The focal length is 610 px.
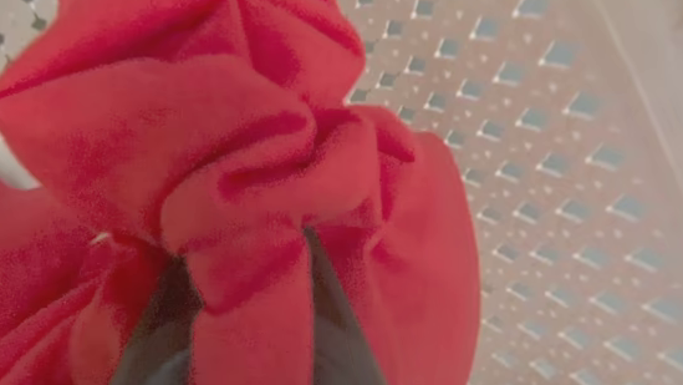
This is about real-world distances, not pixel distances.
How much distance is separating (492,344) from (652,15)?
134 millimetres

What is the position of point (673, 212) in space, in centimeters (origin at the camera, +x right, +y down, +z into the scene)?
(7.9, 0.5, 15.8)

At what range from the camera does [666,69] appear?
0.14 meters

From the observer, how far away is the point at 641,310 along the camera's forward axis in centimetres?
17.9

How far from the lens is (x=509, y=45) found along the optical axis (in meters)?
0.17

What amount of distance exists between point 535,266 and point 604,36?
8.3cm

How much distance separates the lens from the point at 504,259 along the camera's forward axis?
21.8 centimetres

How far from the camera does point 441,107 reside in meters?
0.20

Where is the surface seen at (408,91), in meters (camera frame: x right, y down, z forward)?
(0.021, -0.033, 0.209)

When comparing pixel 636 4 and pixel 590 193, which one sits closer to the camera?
pixel 636 4

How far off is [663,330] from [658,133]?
5.7cm

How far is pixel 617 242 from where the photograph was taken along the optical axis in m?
0.18

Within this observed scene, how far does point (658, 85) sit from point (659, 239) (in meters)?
0.04

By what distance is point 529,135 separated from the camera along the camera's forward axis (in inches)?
7.27

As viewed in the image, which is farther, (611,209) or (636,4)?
(611,209)

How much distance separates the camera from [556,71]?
6.53 inches
